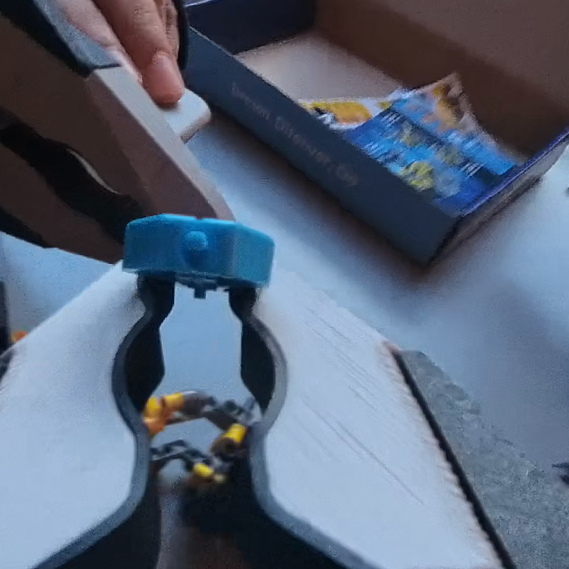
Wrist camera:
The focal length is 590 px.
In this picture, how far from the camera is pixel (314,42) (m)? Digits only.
0.693
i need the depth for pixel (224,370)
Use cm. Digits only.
37.3
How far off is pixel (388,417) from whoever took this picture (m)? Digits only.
0.087
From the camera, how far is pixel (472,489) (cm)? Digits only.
7.7
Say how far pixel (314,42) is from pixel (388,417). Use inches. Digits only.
26.5
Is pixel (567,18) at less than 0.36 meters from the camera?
nope
